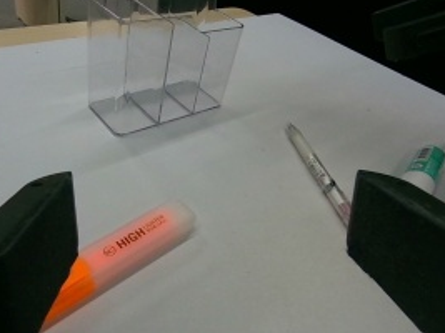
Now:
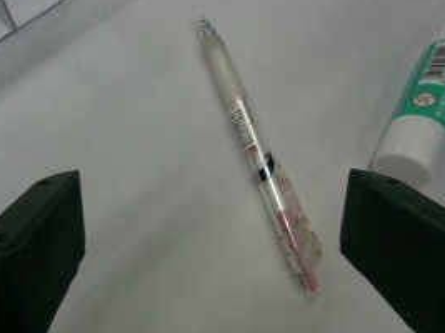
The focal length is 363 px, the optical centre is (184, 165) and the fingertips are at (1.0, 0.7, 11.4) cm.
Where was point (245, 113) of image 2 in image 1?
[316, 160]
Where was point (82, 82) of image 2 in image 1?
[225, 139]
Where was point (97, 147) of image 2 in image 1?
[235, 166]
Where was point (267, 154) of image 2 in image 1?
[331, 179]
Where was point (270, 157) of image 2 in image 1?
[333, 180]
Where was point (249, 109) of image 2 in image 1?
[318, 159]
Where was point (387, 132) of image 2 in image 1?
[399, 175]
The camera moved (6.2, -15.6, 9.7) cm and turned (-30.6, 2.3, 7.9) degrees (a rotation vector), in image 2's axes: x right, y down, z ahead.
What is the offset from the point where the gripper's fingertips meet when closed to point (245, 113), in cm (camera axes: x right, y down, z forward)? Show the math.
Same point in image 1: (316, 160)
Lens distortion: small
Without the rotation = (316, 160) rotated by (30.6, -2.3, -7.9) degrees = (305, -76)
Parallax in y = -76 - 113 = -189 px
Pixels from centre = -76 - 165 = -241 px
Depth = (focal length × move down - pixels from centre × move ahead) / parallax = (363 × (-15.6) - (-241) × 9.7) / (-189) = (-5662.8 - (-2337.7)) / (-189) = -3325.1 / (-189) = 17.6 cm
Right of the camera = (x - centre x) × depth / focal length = (245 - 184) × 17.6 / 363 = 3.0 cm
Down from the camera = (y - centre y) × depth / focal length = (113 - 165) × 17.6 / 363 = -2.5 cm
From the fingertips = (right, down, depth) - fingertips = (3.0, -2.5, 17.6) - (1.0, 0.7, 11.4) = (2.0, -3.2, 6.2) cm
Between the fingers? no
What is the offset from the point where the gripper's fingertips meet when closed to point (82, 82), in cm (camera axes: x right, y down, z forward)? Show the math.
Same point in image 1: (225, 139)
Lens distortion: small
Without the rotation = (225, 139) rotated by (30.6, -2.3, -7.9) degrees = (197, -91)
Parallax in y = -91 - 82 = -173 px
Pixels from centre = -91 - 165 = -256 px
Depth = (focal length × move down - pixels from centre × move ahead) / parallax = (363 × (-15.6) - (-256) × 9.7) / (-173) = (-5662.8 - (-2483.2)) / (-173) = -3179.6 / (-173) = 18.4 cm
Right of the camera = (x - centre x) × depth / focal length = (82 - 184) × 18.4 / 363 = -5.2 cm
Down from the camera = (y - centre y) × depth / focal length = (82 - 165) × 18.4 / 363 = -4.2 cm
From the fingertips = (right, down, depth) - fingertips = (-5.2, -4.2, 18.4) - (1.0, 0.7, 11.4) = (-6.2, -4.9, 7.0) cm
Between the fingers? no
